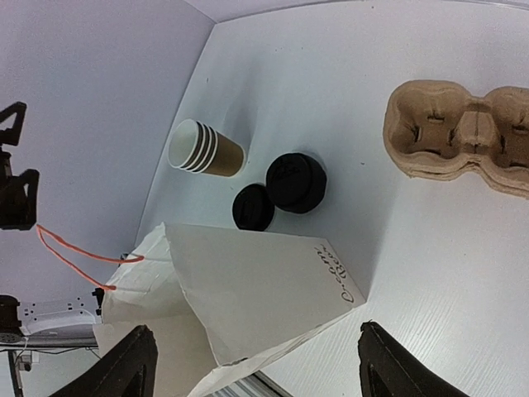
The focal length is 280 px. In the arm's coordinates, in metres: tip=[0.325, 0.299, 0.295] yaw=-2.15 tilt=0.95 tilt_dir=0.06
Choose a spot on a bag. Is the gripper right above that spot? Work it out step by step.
Bag: at (228, 299)
Where the gripper would land: (408, 281)
Gap right in the picture ≈ -0.084 m
Gap up in the picture ≈ 0.005 m, after correcting for the viewing angle (in raw pixels, the point is below the landing spot)
Picture right, in the arm's axes = (cos(yaw), sin(yaw)) = (cos(-2.15), sin(-2.15)) = (-0.547, -0.837)
Picture up, in the arm's axes = (-sin(yaw), cos(yaw)) = (0.837, -0.547)
Move = gap right × picture right + gap up × picture up = -0.084 × (-0.547, -0.837) + 0.005 × (0.837, -0.547) = (0.050, 0.068) m
Target = tip + move = (0.325, 0.299) + (0.050, 0.068) = (0.375, 0.367) m
Length of the move = √(0.050² + 0.068²) = 0.084 m
Lined up (within 0.02 m)? 0.084 ≥ 0.02, so no
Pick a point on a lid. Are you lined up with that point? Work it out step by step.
Lid: at (252, 210)
Where the gripper would land: (408, 281)
Gap right in the picture ≈ -0.242 m
Gap up in the picture ≈ 0.127 m
Picture right, in the arm's axes = (cos(yaw), sin(yaw)) = (cos(-2.15), sin(-2.15)) = (-0.547, -0.837)
Picture up, in the arm's axes = (-sin(yaw), cos(yaw)) = (0.837, -0.547)
Move = gap right × picture right + gap up × picture up = -0.242 × (-0.547, -0.837) + 0.127 × (0.837, -0.547) = (0.239, 0.133) m
Target = tip + move = (0.325, 0.299) + (0.239, 0.133) = (0.564, 0.432) m
Length of the move = √(0.239² + 0.133²) = 0.274 m
Lined up (within 0.02 m)? 0.274 ≥ 0.02, so no
